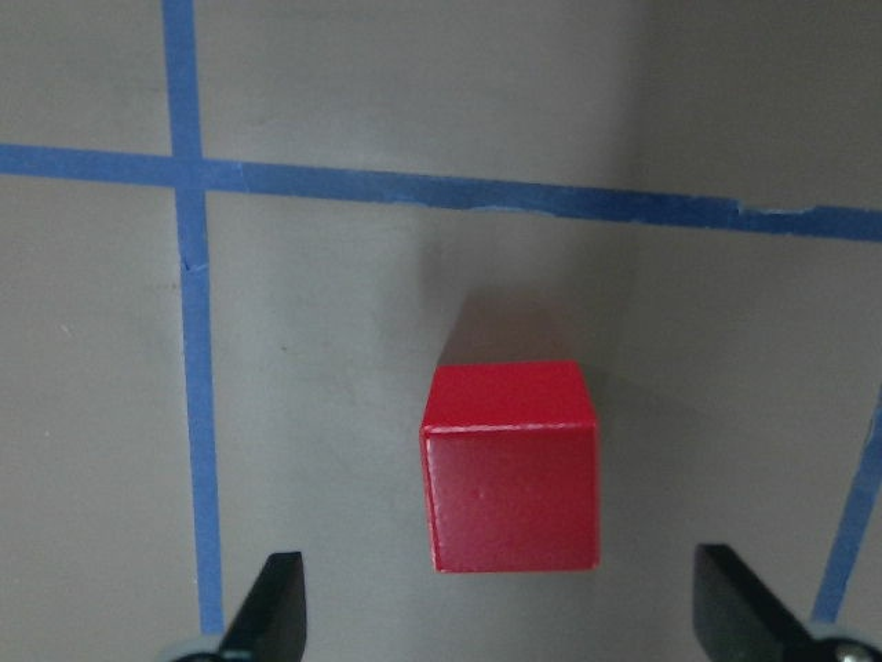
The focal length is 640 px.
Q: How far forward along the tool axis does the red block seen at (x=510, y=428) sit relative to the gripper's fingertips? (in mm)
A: 17 millimetres
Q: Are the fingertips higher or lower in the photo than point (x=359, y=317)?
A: lower
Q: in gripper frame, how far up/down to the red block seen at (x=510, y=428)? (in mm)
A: 30 millimetres up
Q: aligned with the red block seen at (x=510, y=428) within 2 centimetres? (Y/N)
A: N
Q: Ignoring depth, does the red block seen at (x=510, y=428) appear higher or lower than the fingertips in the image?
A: higher
